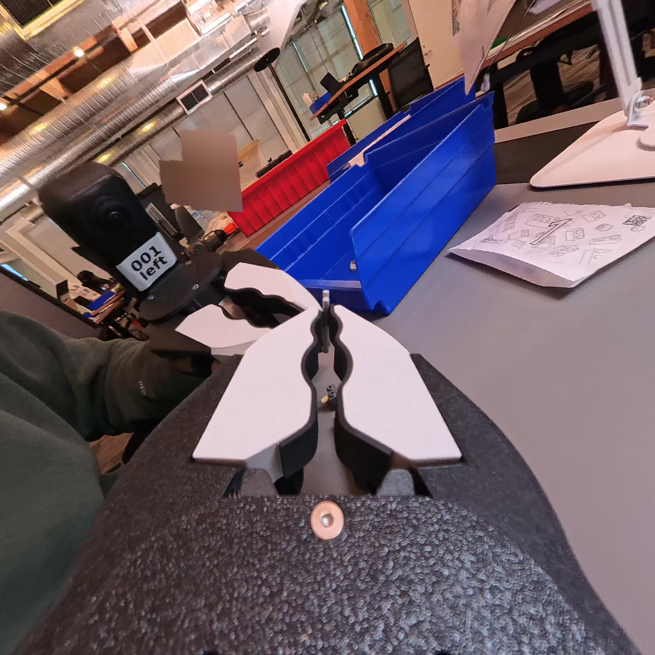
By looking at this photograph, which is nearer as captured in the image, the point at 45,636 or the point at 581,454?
the point at 45,636

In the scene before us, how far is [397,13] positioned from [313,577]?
6.731 metres

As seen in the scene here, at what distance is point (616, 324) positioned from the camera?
0.543ft

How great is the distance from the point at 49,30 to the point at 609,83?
3.969 meters

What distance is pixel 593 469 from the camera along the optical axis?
126 millimetres

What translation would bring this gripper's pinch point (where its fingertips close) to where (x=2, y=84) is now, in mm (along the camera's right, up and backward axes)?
(-2896, 2161, -2305)

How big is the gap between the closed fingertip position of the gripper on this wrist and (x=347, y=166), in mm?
638

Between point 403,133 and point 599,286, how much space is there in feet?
1.605

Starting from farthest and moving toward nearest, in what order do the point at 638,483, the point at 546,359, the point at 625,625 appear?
the point at 546,359 > the point at 638,483 > the point at 625,625

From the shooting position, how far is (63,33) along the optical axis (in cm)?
234.2

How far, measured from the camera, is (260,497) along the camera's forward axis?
5.3cm

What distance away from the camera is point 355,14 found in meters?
3.316

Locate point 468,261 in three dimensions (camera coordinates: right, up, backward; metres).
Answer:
(0.147, 0.069, -0.285)

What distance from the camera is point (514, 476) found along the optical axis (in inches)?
2.37

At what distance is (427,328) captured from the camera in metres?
0.247

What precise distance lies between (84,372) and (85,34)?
3.921 m

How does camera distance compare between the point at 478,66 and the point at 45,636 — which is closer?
the point at 45,636

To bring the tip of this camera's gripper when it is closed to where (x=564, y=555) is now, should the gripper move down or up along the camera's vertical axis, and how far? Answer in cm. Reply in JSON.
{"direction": "down", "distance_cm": 4.8}

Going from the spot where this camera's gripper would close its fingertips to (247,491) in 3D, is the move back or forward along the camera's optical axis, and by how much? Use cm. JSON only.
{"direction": "back", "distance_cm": 8.7}

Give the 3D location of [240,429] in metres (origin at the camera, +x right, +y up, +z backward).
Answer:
(-0.022, -0.026, -0.070)

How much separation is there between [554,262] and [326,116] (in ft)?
13.231

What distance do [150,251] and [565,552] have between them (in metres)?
0.249

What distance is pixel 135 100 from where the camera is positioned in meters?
4.486

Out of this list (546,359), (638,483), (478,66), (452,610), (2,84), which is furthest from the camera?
(2,84)

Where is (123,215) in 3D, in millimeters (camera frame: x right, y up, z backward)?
(-129, 71, -174)

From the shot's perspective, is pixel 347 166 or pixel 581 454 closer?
pixel 581 454

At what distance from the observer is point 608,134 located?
1.022 ft
